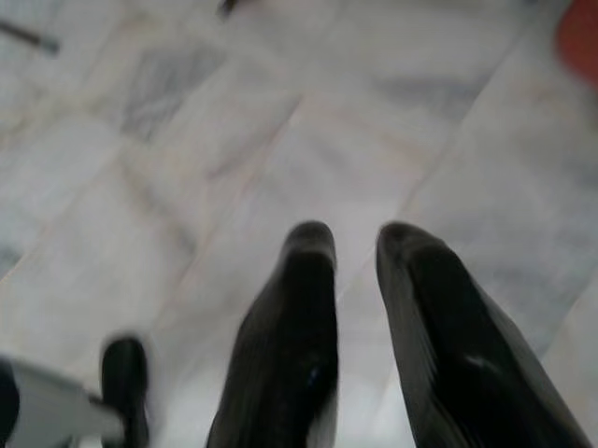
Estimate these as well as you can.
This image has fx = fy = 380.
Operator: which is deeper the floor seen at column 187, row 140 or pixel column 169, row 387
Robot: The floor seen at column 187, row 140 is deeper.
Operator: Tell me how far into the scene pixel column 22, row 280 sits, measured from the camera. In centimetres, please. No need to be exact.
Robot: Pixel column 22, row 280 sits about 70 cm away.
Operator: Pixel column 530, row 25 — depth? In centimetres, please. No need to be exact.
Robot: Somewhere near 81 cm.
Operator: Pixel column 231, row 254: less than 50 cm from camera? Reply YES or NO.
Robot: NO
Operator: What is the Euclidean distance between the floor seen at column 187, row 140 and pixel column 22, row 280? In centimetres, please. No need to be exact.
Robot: Close to 40 cm.
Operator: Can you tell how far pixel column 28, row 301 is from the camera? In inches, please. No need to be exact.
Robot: It's about 27 in away.
